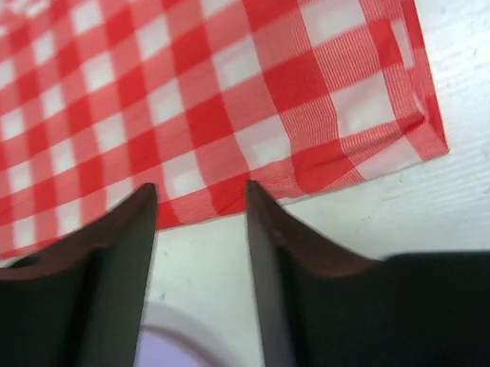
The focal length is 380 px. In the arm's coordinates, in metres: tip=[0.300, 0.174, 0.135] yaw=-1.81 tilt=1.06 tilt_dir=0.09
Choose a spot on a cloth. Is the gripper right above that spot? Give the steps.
Cloth: pixel (191, 52)
Spot straight below the gripper: (281, 184)
Offset right in the image ~ -0.064 m
Offset up in the image ~ 0.093 m
Image right, in the arm's axes = (cos(yaw), sin(yaw)) = (cos(-1.81), sin(-1.81)) = (-0.237, -0.972)
Image up, in the arm's axes = (-sin(yaw), cos(yaw)) = (0.972, -0.237)
Move = offset right * image right + offset up * image up = -0.064 * (-0.237, -0.972) + 0.093 * (0.972, -0.237) = (0.106, 0.040) m
New position = tip + move = (0.300, 0.174) + (0.106, 0.040) = (0.406, 0.214) m
Distance to move = sqrt(0.106**2 + 0.040**2) = 0.113 m
Lined up (within 0.02 m)? 0.113 >= 0.02, so no
